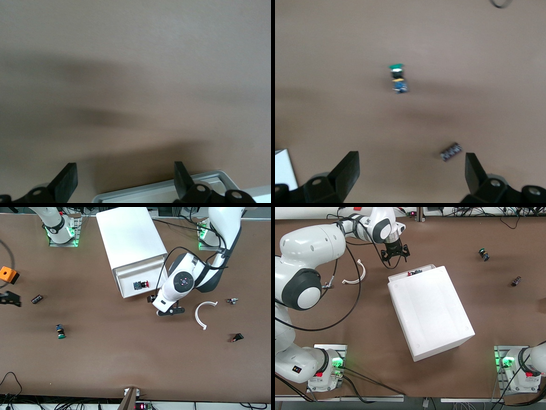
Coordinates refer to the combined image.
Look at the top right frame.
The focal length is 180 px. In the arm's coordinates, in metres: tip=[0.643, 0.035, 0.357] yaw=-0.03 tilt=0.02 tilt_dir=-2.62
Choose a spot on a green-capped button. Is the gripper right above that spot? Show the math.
Green-capped button: at (398, 79)
Where the gripper would land: (423, 96)
Offset right in the picture ≈ -0.064 m
Offset up in the picture ≈ 0.053 m
Picture right, in the arm's axes = (cos(yaw), sin(yaw)) = (cos(-0.03), sin(-0.03)) = (1.000, -0.030)
Picture up, in the arm's axes = (-sin(yaw), cos(yaw)) = (0.030, 1.000)
Move = offset right * picture right + offset up * picture up = -0.064 * (1.000, -0.030) + 0.053 * (0.030, 1.000) = (-0.062, 0.055) m
New position = tip + move = (0.643, 0.035) + (-0.062, 0.055) = (0.581, 0.090) m
Distance to move = sqrt((-0.062)^2 + 0.055^2) = 0.083 m
Lined up (within 0.02 m)? 0.083 >= 0.02, so no
